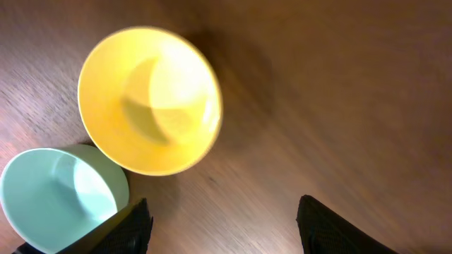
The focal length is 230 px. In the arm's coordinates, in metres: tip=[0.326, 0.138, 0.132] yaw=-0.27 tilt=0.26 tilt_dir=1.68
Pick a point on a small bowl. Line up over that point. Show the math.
Small bowl: pixel (151, 108)
Spot straight below the gripper: (239, 131)
Gap right in the image ≈ -0.091 m
Gap up in the image ≈ 0.021 m
Image right, in the arm's axes = (cos(yaw), sin(yaw)) = (cos(-0.27), sin(-0.27)) = (0.964, -0.267)
Image up, in the arm's axes = (-sin(yaw), cos(yaw)) = (0.267, 0.964)
Move = gap right × image right + gap up × image up = -0.091 × (0.964, -0.267) + 0.021 × (0.267, 0.964) = (-0.082, 0.045) m
New position = tip + move = (0.326, 0.138) + (-0.082, 0.045) = (0.244, 0.183) m
Length of the move = √((-0.082)² + 0.045²) = 0.094 m
Already lined up (within 0.02 m)? 0.094 ≥ 0.02, so no
